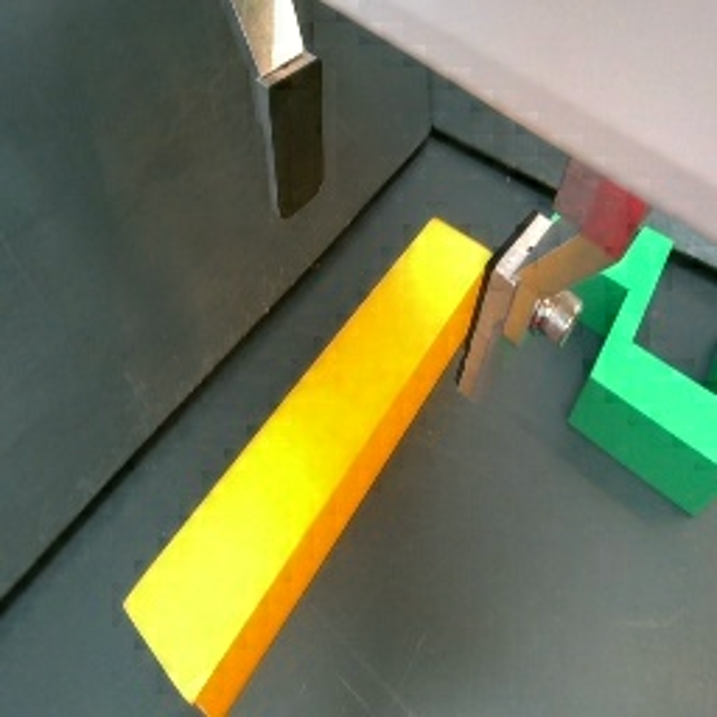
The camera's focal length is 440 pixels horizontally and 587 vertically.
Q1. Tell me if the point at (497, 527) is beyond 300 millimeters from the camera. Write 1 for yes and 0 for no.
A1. 0

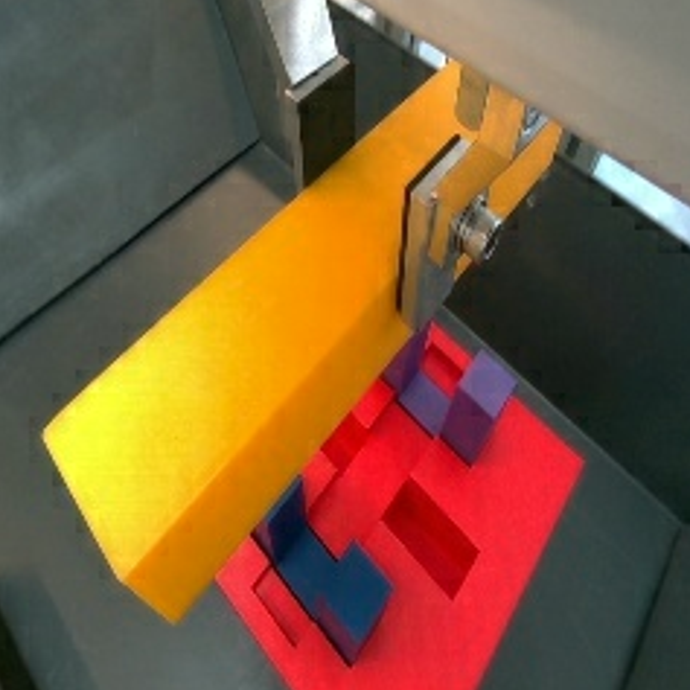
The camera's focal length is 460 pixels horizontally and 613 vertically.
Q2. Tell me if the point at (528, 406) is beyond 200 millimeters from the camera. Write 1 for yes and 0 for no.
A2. 1

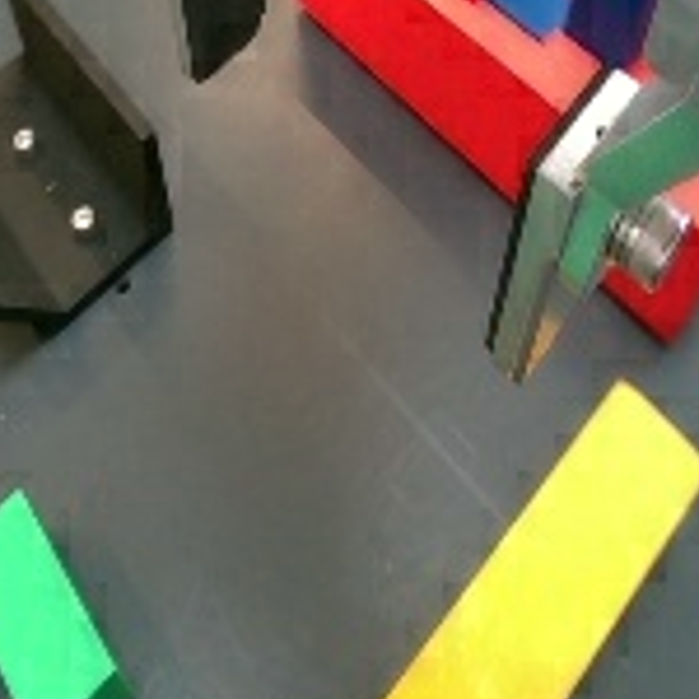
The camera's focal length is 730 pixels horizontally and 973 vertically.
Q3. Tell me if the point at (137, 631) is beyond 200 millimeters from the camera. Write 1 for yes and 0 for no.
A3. 1

